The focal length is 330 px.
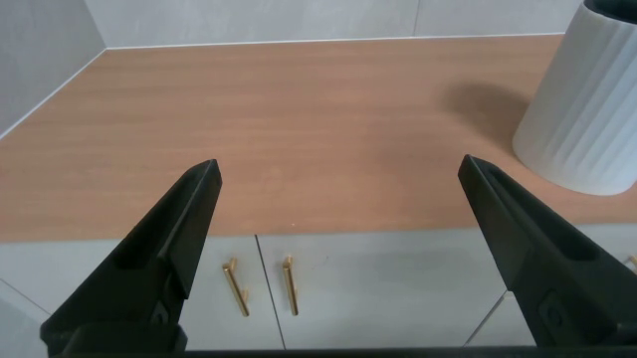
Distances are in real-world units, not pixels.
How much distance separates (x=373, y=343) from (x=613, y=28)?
0.640 meters

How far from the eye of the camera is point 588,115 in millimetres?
367

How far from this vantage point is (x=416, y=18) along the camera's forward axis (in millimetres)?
817

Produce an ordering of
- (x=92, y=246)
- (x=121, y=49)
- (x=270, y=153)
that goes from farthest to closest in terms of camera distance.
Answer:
(x=121, y=49) > (x=270, y=153) > (x=92, y=246)

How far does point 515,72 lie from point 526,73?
0.071 ft

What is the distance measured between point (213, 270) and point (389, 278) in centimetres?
26.3

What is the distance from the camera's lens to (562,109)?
1.272 feet

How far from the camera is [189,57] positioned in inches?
31.03

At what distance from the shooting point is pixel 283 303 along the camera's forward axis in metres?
0.550

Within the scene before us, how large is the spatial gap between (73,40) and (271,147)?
59.6cm

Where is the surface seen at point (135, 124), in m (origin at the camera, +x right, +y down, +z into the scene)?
(-0.312, -0.098, 0.558)

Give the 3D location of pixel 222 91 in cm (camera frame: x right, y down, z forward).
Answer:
(-18.8, -17.8, 64.6)

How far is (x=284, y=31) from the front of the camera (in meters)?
0.825

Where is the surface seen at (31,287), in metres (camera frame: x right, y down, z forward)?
(-0.412, 0.154, 0.465)

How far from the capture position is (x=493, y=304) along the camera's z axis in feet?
1.961

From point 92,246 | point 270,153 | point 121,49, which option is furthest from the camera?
point 121,49

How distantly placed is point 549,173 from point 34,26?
3.064 feet

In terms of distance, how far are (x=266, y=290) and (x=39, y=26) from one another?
0.690 metres

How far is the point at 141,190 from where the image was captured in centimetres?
43.5

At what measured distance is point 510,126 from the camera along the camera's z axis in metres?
0.537

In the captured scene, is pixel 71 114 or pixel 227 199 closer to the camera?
pixel 227 199

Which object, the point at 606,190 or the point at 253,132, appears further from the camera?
the point at 253,132

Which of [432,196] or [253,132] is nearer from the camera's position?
[432,196]
